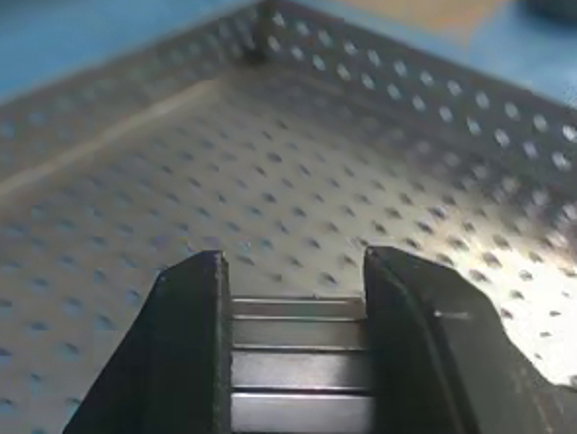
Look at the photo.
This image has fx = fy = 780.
Which lies at a shorter distance from the camera: the spot at 204,22 or the spot at 378,348?

The spot at 378,348 is nearer.

What's the camera depth reading for the spot at 276,59 (millimeters)? No need to be exact.

The spot at 276,59 sits about 426 millimetres away.

What is the direct line distance between the spot at 249,55 and the spot at 276,59 (millimeters)? No need to be exact.

Approximately 16 millimetres.

How far is the spot at 450,210 from me, looking through this camera (millimeters)? No need to be exact.

Approximately 343 millimetres.

Work out how far the spot at 196,348 is from the camera's viewpoint. (in millimeters) No need to be exact.

The camera is 75 millimetres from the spot at 196,348.

How much distance separates the camera from the spot at 249,55 (millimeters)? No need to be exact.

421 millimetres, roughly.

How far into the scene is the spot at 519,198, counting from the camera (millimeters)? No need to be exact.

361 millimetres.

